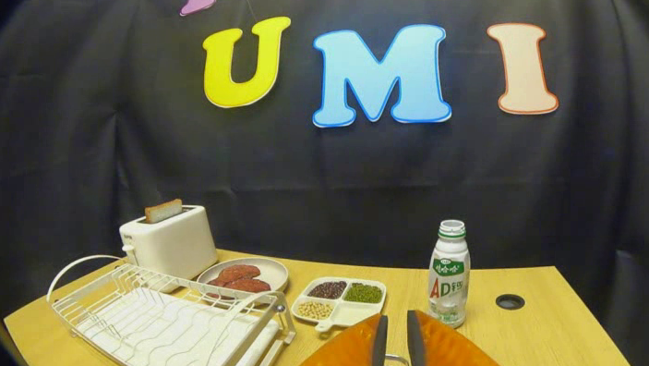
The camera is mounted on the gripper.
The white dish rack at x=171, y=323 appears at a camera distance of 43.1 cm.
The distance of the tabletop at x=542, y=351 from the surface at x=421, y=293 is about 27.1 cm.
Seen from the camera, the tabletop at x=542, y=351 lies at a depth of 27.3 cm.
Taking depth into account, the surface at x=541, y=302 and the drink bottle at x=450, y=275 are 23.0 cm apart.
Between the surface at x=421, y=293 and the drink bottle at x=450, y=275, the greater distance from the camera belongs to the surface at x=421, y=293.
Between the surface at x=209, y=16 and the surface at x=257, y=316, the one that lies farther from the camera is the surface at x=209, y=16.
The camera's distance to the surface at x=561, y=308 comes out to 35.7 cm.
